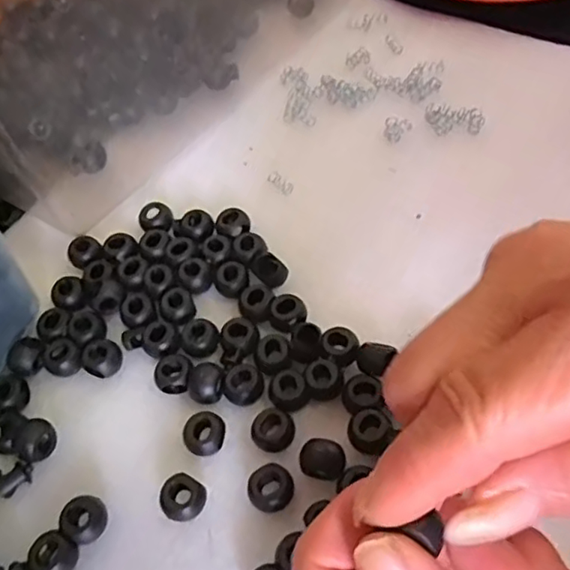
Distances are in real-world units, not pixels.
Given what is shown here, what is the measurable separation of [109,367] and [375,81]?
0.26 metres

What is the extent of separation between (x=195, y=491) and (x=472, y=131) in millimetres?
268

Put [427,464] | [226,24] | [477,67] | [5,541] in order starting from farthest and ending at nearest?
[226,24]
[477,67]
[5,541]
[427,464]

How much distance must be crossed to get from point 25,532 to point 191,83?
0.29m

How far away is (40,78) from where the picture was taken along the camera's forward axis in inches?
15.95

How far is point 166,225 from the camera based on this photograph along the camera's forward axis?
338 mm

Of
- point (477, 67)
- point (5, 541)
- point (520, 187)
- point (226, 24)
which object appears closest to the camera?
point (5, 541)

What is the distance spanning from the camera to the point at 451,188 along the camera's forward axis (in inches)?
13.51

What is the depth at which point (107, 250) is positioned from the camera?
13.00 inches

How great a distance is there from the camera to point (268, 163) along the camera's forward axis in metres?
0.37

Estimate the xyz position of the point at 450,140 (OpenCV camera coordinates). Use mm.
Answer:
(103, -90, 367)

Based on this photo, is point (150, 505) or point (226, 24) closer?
point (150, 505)

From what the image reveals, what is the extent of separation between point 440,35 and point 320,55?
8.7cm

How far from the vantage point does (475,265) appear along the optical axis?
311mm

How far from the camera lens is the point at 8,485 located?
265mm

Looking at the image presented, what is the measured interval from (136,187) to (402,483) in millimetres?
274

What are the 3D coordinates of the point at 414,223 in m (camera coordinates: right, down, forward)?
(0.072, -0.034, 0.328)

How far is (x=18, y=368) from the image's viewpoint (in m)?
0.29

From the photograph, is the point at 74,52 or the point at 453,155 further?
the point at 74,52

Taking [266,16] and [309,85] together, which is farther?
[266,16]

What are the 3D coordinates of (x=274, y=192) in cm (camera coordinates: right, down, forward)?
(-0.6, -5.5, 35.0)

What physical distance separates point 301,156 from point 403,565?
0.872 feet

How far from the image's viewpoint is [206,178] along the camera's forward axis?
36.6cm
